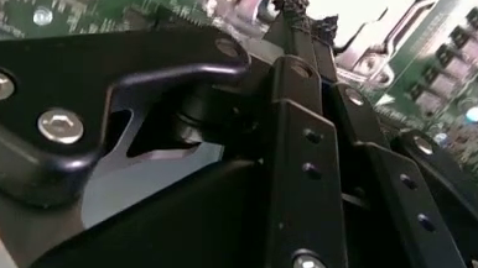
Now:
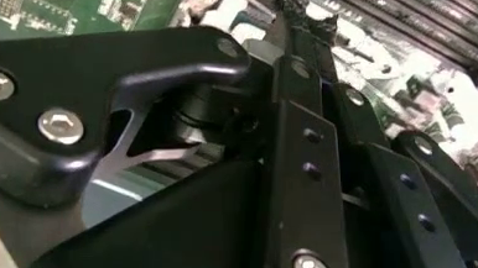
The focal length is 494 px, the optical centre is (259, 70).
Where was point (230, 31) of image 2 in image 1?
out of view
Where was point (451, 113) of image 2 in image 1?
out of view
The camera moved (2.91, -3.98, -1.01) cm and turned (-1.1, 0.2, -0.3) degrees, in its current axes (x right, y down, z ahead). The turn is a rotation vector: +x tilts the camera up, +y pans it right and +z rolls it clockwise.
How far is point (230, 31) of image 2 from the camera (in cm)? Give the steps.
Same point in image 1: out of view, so can't triangulate
Depth by eye: about 19.2 cm
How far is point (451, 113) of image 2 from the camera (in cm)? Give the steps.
Same point in image 1: out of view, so can't triangulate
Depth by eye: about 22.1 cm
